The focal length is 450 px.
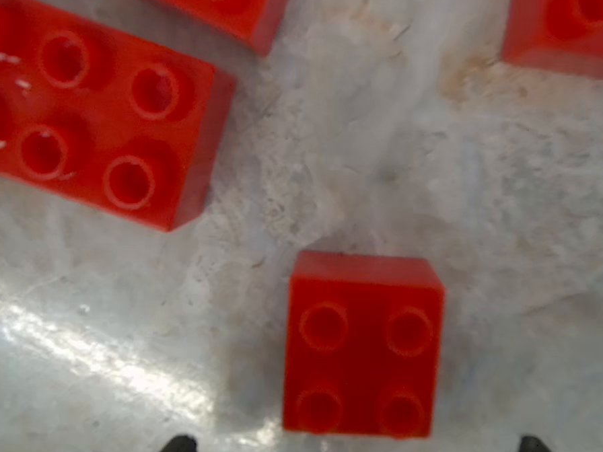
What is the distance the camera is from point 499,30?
0.321ft

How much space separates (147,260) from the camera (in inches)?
4.56

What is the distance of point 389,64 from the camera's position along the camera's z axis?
0.102 m

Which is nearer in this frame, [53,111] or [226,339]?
[53,111]

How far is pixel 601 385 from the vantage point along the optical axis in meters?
0.110

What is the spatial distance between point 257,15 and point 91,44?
1.21 inches

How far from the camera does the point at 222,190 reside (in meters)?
0.111

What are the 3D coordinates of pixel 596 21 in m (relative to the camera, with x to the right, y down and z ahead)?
(0.054, -0.035, 0.075)

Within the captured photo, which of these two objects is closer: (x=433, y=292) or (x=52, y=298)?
(x=433, y=292)

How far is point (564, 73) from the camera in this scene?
0.320 ft

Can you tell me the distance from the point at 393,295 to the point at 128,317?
6.7 centimetres

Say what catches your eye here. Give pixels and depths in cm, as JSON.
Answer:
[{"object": "small red square", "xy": [363, 344], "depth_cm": 9.1}]

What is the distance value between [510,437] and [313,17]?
110 mm

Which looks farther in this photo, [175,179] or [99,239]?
[99,239]

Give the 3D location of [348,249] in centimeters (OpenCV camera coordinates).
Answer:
(1.2, 0.5, 11.1)

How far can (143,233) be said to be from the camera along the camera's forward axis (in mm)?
115

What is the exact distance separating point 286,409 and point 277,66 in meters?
0.070

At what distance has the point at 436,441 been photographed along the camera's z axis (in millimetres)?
117
